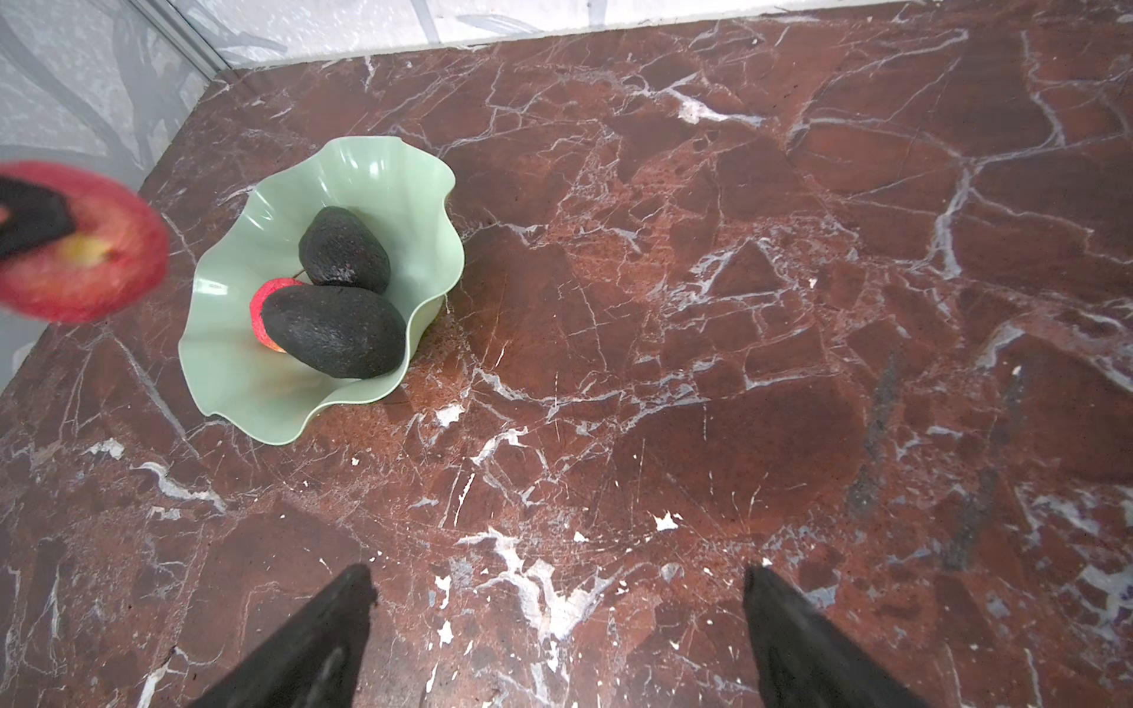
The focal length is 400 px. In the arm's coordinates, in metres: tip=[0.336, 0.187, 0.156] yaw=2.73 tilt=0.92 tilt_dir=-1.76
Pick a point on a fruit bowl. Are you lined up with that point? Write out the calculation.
Fruit bowl: pixel (372, 175)
Where the gripper would land if lowered vertically: (621, 561)
Offset right in the picture ~ -0.178 m
Offset up in the picture ~ 0.271 m
Picture right, in the arm's axes = (cos(yaw), sin(yaw)) = (cos(2.73), sin(2.73)) = (-0.916, 0.400)
Picture up, in the arm's axes = (-sin(yaw), cos(yaw)) = (-0.400, -0.916)
Move = offset right * picture right + offset up * picture up = -0.178 * (-0.916, 0.400) + 0.271 * (-0.400, -0.916) = (0.055, -0.319) m
Goal = tip + move = (0.336, 0.187) + (0.055, -0.319) = (0.391, -0.132) m
Length of the move = sqrt(0.055**2 + (-0.319)**2) = 0.324 m
Lined up (within 0.02 m)? 0.324 >= 0.02, so no
